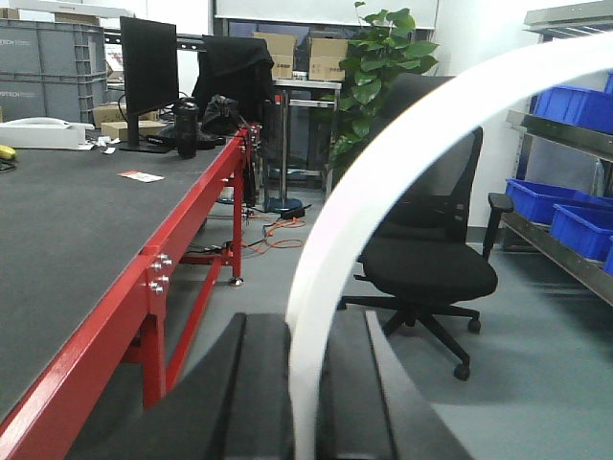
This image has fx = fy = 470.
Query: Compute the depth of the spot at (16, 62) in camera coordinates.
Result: about 2.097 m
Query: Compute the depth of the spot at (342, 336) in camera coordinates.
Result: about 0.095 m
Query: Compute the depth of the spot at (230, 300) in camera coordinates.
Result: about 2.293 m
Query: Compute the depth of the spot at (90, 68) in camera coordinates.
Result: about 2.229 m
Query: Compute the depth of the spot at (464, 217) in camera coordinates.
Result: about 2.116 m
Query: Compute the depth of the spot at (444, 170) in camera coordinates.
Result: about 2.108 m
